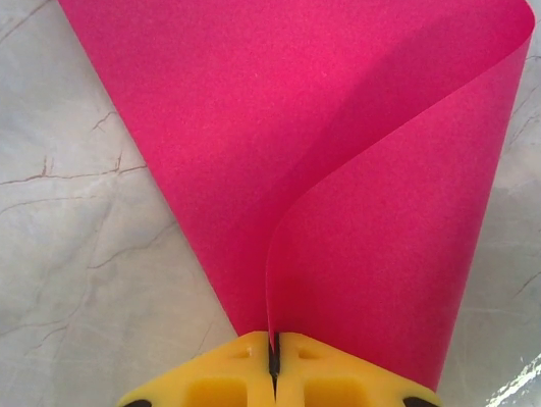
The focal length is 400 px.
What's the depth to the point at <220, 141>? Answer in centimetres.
It's 8.9 centimetres away.
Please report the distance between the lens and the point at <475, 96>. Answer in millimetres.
103 millimetres.
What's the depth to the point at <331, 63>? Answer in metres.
It's about 0.094 metres away.
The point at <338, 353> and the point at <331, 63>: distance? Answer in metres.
Estimated: 0.064 metres.
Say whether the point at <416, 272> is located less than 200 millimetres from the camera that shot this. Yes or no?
yes
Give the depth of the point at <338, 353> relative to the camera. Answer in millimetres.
Roughly 78 millimetres.
